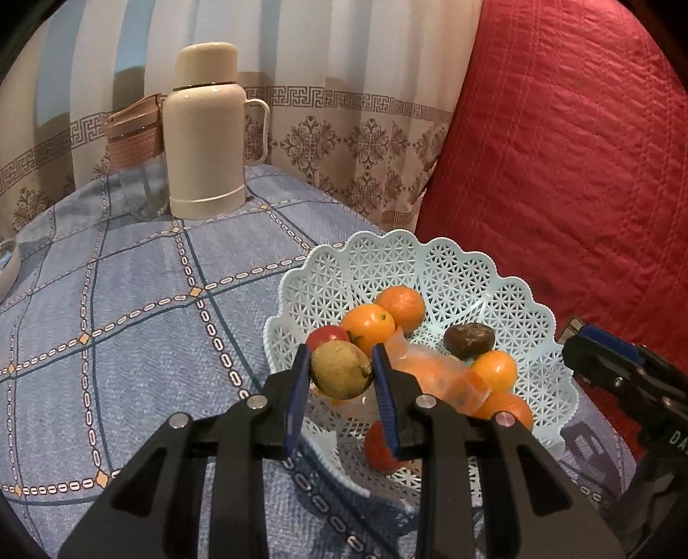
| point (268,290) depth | 0.230 metres |
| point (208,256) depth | 0.251 metres |
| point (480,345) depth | 0.173 metres |
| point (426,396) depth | 0.079 metres |
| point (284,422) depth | 0.073 metres |
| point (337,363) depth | 0.110 metres |
